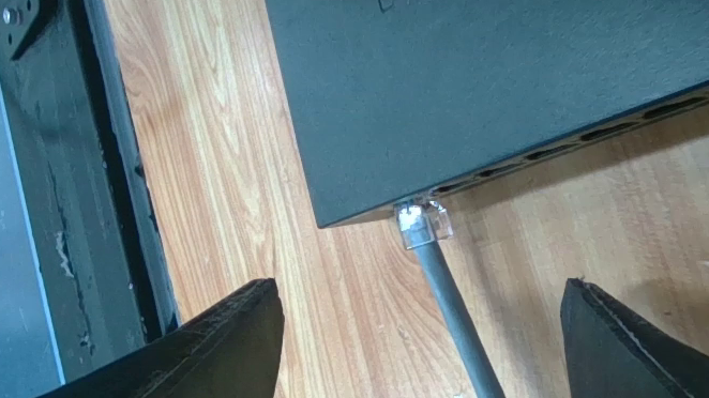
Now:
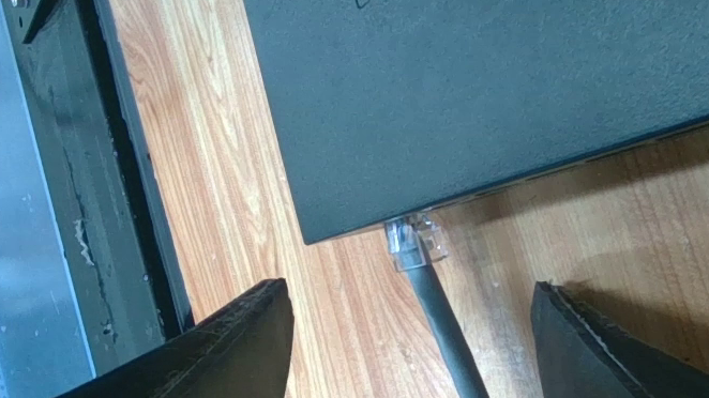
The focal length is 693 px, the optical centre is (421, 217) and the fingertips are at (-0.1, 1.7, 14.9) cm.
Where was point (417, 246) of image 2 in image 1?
[426, 225]
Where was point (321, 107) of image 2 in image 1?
[342, 100]
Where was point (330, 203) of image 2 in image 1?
[345, 187]
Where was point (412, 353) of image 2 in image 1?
[411, 335]
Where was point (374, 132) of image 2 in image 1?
[393, 119]
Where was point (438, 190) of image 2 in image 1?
[454, 166]
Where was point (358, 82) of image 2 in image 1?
[379, 76]
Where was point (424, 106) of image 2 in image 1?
[443, 93]
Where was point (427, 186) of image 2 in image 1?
[443, 163]
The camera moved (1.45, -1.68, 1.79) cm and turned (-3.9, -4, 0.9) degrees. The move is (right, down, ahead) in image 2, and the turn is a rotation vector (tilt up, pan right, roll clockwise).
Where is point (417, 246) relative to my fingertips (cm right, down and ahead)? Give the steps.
Match in image 1: (426, 225)
Lens distortion: small
Without the rotation = (426, 225) rotated by (3.9, 4, -0.9) degrees = (474, 177)
Disparity in y = 177 - 246 = -69 px
Pixels from centre = 177 - 217 = -40 px
Depth = (focal length · move down - pixels from centre · move ahead) / disparity = (693 · (-1.68) - (-40) · 1.79) / (-69) = (-1164.24 - (-71.6)) / (-69) = -1092.64 / (-69) = 15.8 cm
Right of the camera = (x - centre x) · depth / focal length = (417 - 421) · 15.8 / 693 = -0.1 cm
Down from the camera = (y - centre y) · depth / focal length = (246 - 217) · 15.8 / 693 = 0.7 cm
From the fingertips = (right, down, depth) - fingertips = (-0.1, 0.7, 15.8) - (-0.1, 1.7, 14.9) = (0.0, -1.0, 0.9) cm
Between the fingers? maybe
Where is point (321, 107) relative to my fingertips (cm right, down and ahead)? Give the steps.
Match in image 1: (342, 100)
Lens distortion: small
Without the rotation = (342, 100) rotated by (3.9, 4, -0.9) degrees = (388, 53)
Disparity in x = 388 - 321 = 67 px
Pixels from centre = 388 - 421 = -33 px
Depth = (focal length · move right - pixels from centre · move ahead) / disparity = (693 · 1.45 - (-33) · 1.79) / 67 = (1004.85 - (-59.07)) / 67 = 1063.92 / 67 = 15.9 cm
Right of the camera = (x - centre x) · depth / focal length = (321 - 421) · 15.9 / 693 = -2.3 cm
Down from the camera = (y - centre y) · depth / focal length = (107 - 217) · 15.9 / 693 = -2.5 cm
From the fingertips = (right, down, depth) - fingertips = (-2.3, -2.5, 15.9) - (-0.1, 1.7, 14.9) = (-2.2, -4.2, 1.0) cm
Between the fingers? no
